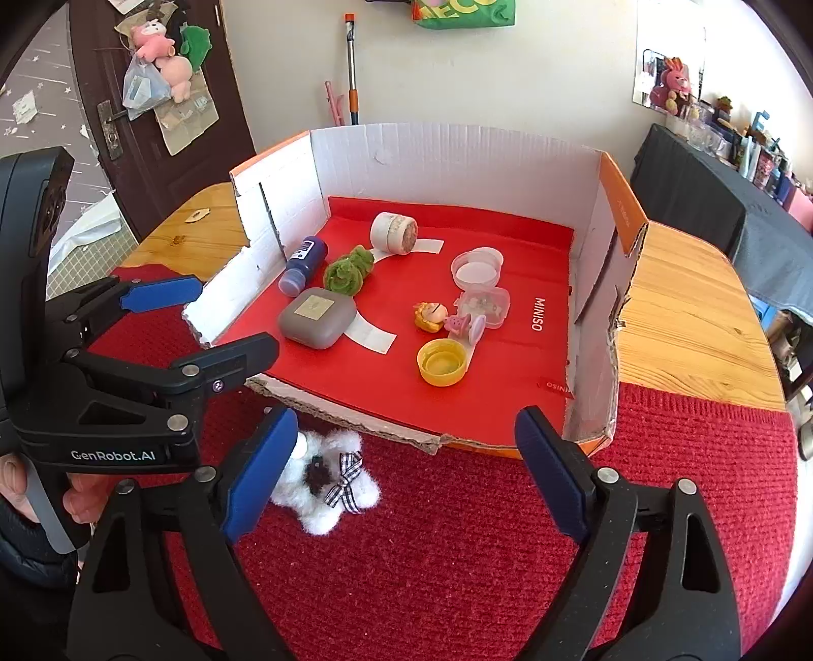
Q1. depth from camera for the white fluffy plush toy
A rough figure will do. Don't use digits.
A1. fifteen centimetres

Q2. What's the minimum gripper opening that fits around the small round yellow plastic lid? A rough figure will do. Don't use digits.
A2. three centimetres

